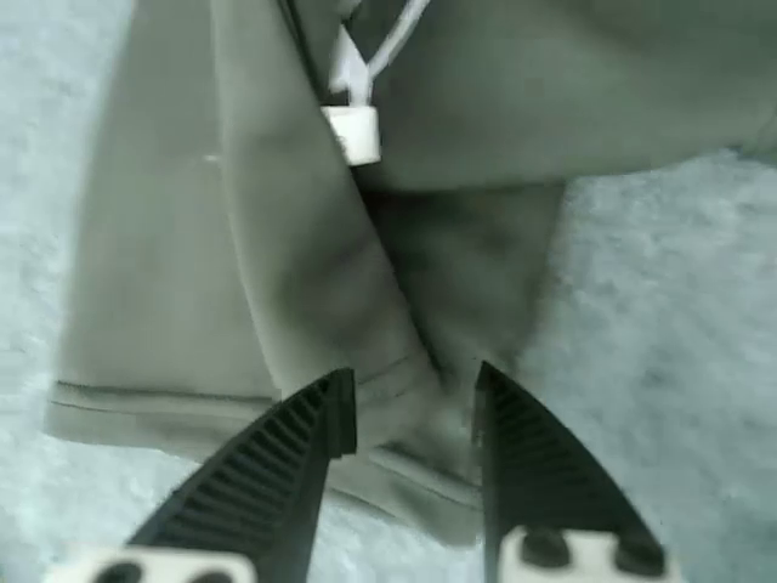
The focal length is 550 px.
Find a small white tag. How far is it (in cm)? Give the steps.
Location: (355, 124)
Opposite edges: (349, 107), (354, 165)
Apparent span = sqrt((354 - 349)^2 + (165 - 107)^2) = 58 px
Real span: about 1.4 cm
Depth = focal length * real span / apparent span = 550 * 1.4 / 58 = 13.3 cm
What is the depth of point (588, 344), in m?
0.144
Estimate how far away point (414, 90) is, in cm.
13.9
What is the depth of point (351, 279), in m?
0.145
